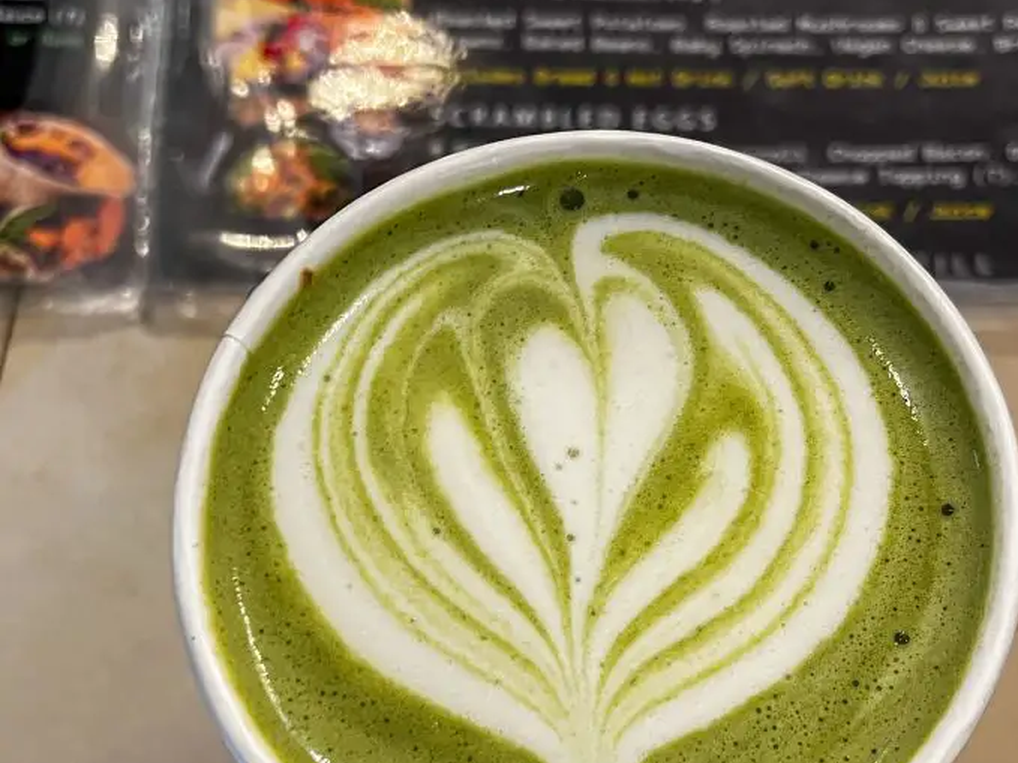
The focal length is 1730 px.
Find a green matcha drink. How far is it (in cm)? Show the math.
Pixel: (595, 535)
Opposite edges: (209, 565), (988, 498)
Apparent size = sqrt((988 - 209)**2 + (565 - 498)**2) = 782 px
Physical size ~ 8.5 cm
Depth = focal length * physical size / apparent size = 1730 * 8.5 / 782 = 18.8 cm
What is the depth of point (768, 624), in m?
0.186
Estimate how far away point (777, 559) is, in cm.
18.8
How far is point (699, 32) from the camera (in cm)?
25.6
